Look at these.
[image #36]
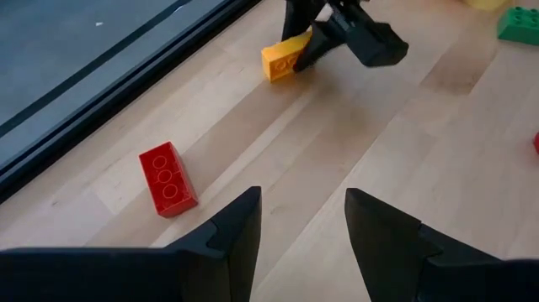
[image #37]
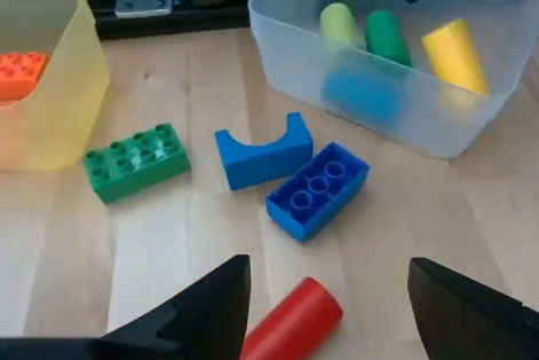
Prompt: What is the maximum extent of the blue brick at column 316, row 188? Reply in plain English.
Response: Around 2.6 in, longest side.

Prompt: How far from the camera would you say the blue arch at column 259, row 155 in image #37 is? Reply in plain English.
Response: About 9.3 in.

